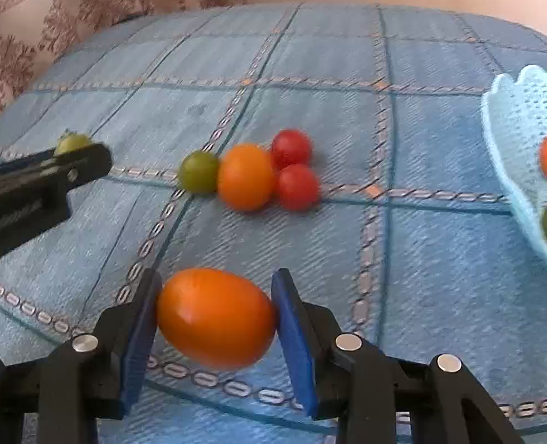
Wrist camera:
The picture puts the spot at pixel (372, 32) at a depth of 36.1 centimeters.
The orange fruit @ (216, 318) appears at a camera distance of 9.8 centimeters.
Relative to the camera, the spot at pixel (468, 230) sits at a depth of 17.8 centimeters.
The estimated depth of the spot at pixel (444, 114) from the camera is 24.3 centimeters.
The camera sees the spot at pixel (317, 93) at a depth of 28.1 centimeters.
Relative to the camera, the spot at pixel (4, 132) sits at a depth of 31.2 centimeters.
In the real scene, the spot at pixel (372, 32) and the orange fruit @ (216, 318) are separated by 39.4 centimeters, point to point.
